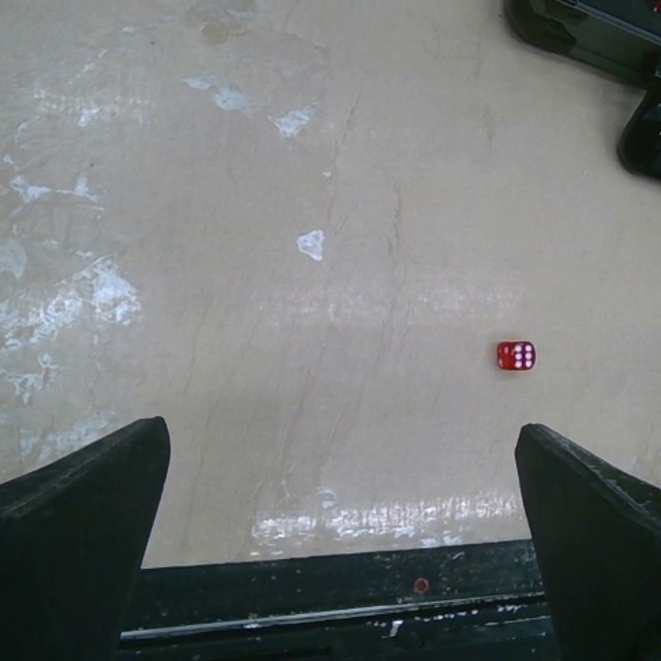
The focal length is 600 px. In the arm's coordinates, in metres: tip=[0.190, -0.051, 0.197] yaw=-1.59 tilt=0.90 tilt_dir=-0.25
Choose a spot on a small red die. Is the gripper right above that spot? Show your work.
Small red die: at (515, 351)
Going straight down, the gripper lands at: (261, 385)
Offset right in the picture ≈ 0.152 m
Offset up in the picture ≈ 0.020 m
Picture right, in the arm's axes = (cos(yaw), sin(yaw)) = (cos(-1.59), sin(-1.59)) = (-0.019, -1.000)
Picture up, in the arm's axes = (-sin(yaw), cos(yaw)) = (1.000, -0.019)
Move = offset right × picture right + offset up × picture up = 0.152 × (-0.019, -1.000) + 0.020 × (1.000, -0.019) = (0.017, -0.152) m
Goal = tip + move = (0.190, -0.051) + (0.017, -0.152) = (0.207, -0.203) m
Distance to move = √(0.017² + (-0.152)²) = 0.153 m
Lined up (within 0.02 m)? 0.153 ≥ 0.02, so no
